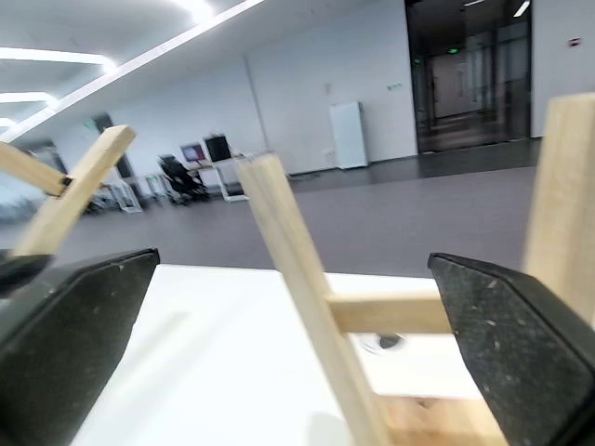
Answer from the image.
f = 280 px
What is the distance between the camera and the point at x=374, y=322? ~165 millimeters
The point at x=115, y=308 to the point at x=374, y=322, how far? ~133 millimeters
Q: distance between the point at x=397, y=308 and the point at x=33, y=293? ~153 millimeters
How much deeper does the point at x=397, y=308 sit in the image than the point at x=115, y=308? ~84 millimeters
